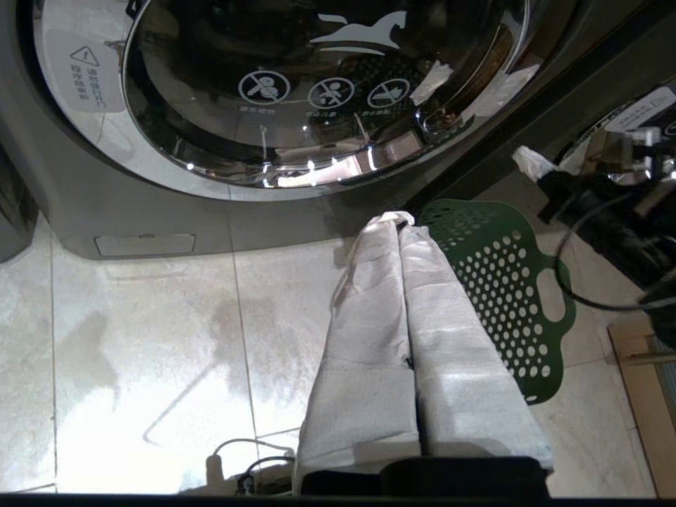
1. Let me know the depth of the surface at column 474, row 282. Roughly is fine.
I'd estimate 98 centimeters.
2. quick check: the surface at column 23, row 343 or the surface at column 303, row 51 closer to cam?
The surface at column 303, row 51 is closest.
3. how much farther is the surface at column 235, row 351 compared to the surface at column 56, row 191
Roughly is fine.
It's 41 centimeters farther away.
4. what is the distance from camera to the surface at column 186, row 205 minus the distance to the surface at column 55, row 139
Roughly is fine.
22 centimeters farther.
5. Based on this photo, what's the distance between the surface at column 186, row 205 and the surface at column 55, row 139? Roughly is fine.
Looks like 23 centimeters.
